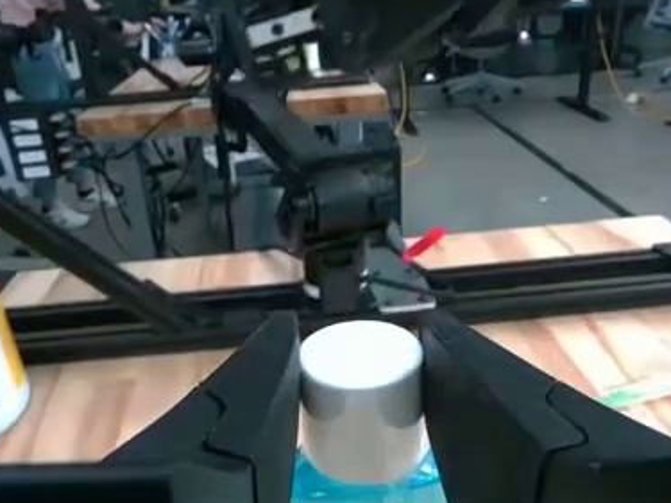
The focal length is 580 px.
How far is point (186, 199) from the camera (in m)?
2.847
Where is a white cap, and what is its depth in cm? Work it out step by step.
Location: (362, 355)
Edges: (361, 321), (365, 482)
Apparent size = sqrt((365 - 361)^2 + (482 - 321)^2) = 161 px
Actual size: about 2.9 cm
Distance from the camera = focal length * actual size / apparent size = 580 * 2.9 / 161 = 10.4 cm
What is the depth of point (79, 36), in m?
1.741
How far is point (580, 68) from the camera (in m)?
4.330
